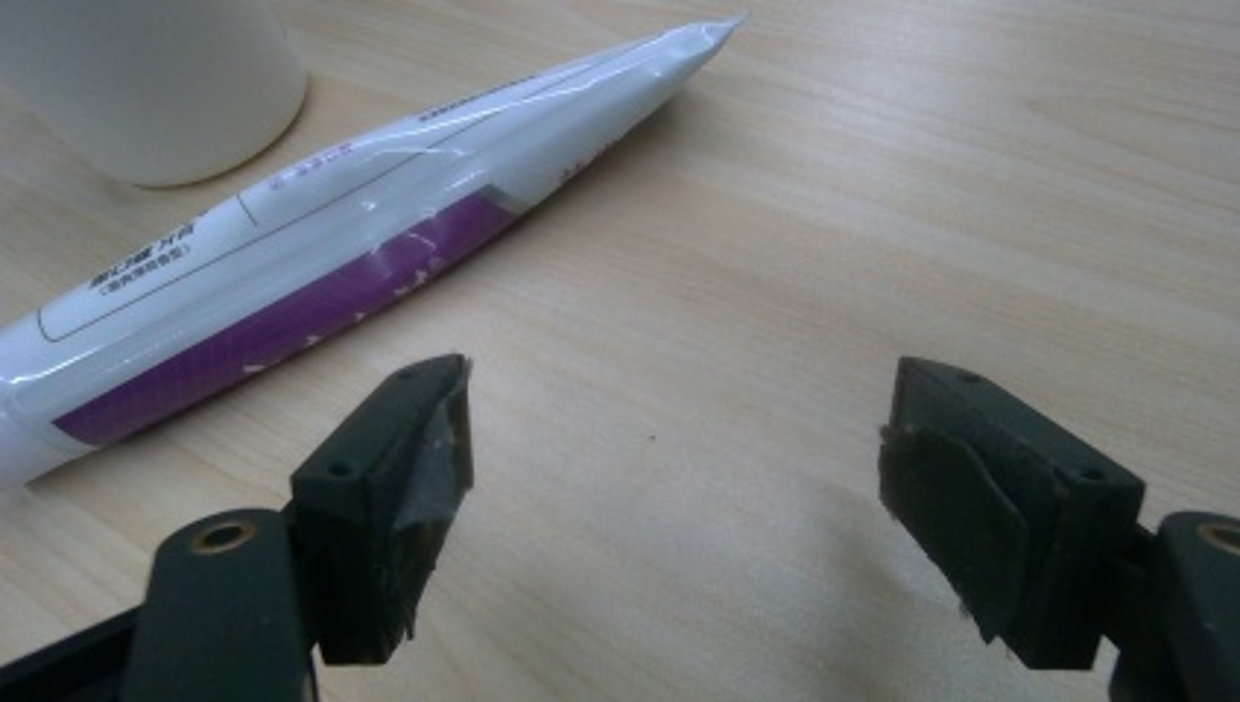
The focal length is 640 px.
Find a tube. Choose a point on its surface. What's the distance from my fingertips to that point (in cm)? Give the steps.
Where the fingertips would meet: at (669, 387), depth: about 11.2 cm
Tube: at (337, 276), depth: about 14.2 cm
Forward = object depth - fingertip depth = 14.2 - 11.2 = 3.0 cm
Right of the fingertips: about -7.2 cm
Down from the fingertips: about -2.3 cm
Straight-line distance = sqrt(forward^2 + right^2 + down^2) = sqrt(3.0^2 + (-7.2)^2 + (-2.3)^2) = 8.1 cm
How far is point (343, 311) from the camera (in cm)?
14.4
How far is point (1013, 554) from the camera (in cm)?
6.8
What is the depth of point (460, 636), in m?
0.116
